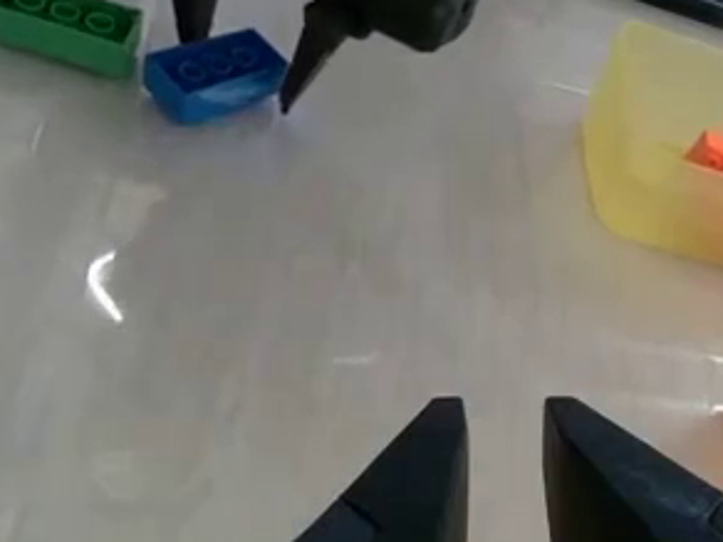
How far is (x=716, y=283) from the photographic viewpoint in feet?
1.457

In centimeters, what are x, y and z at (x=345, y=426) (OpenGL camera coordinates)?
(-0.6, -6.3, -32.3)

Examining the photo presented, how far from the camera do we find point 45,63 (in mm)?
405

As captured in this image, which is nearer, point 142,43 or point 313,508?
point 313,508

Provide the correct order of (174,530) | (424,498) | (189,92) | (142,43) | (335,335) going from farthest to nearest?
(142,43) → (189,92) → (335,335) → (174,530) → (424,498)

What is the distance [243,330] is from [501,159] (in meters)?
0.197

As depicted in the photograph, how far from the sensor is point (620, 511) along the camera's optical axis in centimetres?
7.4

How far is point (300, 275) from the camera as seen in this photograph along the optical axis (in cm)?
36.5

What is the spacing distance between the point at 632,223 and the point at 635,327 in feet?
0.218

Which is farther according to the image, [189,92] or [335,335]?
[189,92]

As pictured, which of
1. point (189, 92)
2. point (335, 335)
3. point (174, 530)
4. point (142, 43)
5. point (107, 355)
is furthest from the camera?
point (142, 43)

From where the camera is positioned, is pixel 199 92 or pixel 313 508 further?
pixel 199 92

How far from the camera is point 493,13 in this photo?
558mm

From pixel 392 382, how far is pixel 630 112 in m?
0.207

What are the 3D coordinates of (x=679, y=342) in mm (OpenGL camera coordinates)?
(167, -37, -405)

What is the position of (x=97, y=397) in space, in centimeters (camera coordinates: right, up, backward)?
(-9.5, -4.6, -30.4)

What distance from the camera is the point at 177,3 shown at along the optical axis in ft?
1.332

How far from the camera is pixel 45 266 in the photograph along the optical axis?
0.333 metres

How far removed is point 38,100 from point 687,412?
340 millimetres

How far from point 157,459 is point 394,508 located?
0.239m

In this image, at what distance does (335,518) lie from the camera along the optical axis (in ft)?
0.233

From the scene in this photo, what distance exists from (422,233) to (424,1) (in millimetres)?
113

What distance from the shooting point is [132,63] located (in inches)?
16.28
